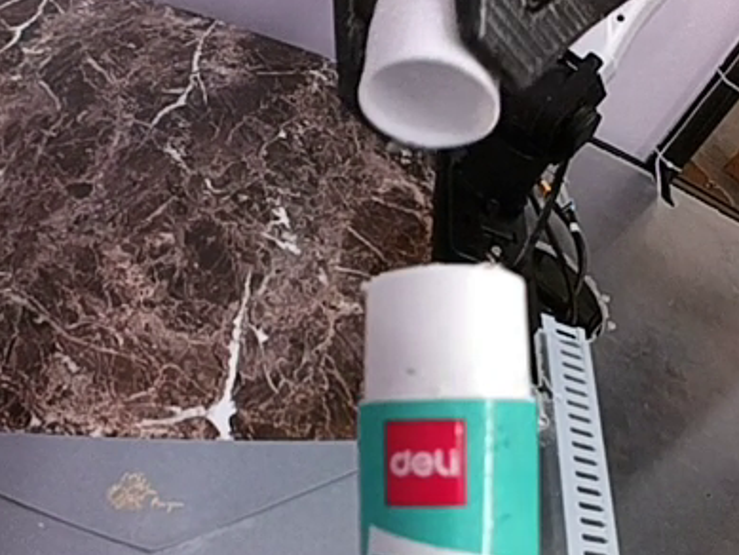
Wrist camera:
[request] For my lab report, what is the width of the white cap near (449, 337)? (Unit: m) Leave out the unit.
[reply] 0.020
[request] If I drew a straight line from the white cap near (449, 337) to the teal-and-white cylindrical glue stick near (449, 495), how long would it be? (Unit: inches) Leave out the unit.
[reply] 0.7
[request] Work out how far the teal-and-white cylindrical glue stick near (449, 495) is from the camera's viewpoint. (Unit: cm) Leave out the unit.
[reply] 7.2
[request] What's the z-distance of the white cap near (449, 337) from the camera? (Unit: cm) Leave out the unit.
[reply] 7.6
